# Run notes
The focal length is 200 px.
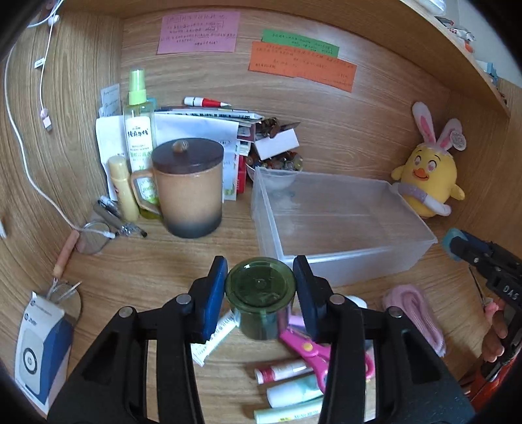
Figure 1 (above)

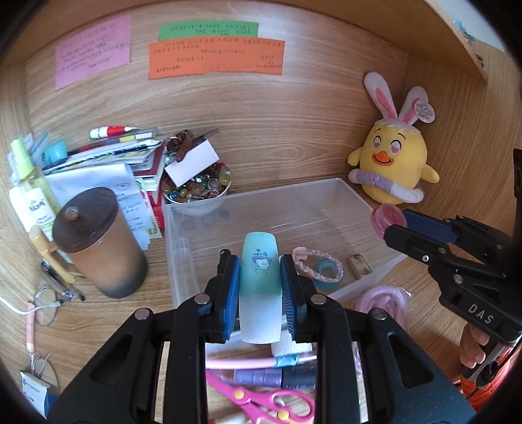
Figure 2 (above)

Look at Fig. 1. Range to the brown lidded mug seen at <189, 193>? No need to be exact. ~212 millimeters
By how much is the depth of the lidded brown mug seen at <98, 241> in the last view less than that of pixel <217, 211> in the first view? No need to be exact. 127 millimeters
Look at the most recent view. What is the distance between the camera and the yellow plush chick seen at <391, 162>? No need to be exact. ~308 millimeters
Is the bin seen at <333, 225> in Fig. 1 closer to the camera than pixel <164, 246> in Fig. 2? no
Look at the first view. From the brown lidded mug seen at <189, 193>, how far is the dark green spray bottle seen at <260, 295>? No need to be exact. ~157 millimeters
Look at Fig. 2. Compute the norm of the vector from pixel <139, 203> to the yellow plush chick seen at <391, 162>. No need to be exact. ~415 millimeters
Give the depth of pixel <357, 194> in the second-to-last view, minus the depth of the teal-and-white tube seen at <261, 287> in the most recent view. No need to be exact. 231 millimeters
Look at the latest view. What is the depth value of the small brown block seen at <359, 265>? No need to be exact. ~250 millimeters
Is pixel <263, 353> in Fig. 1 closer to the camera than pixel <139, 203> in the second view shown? yes
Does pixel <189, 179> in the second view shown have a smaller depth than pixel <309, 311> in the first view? no
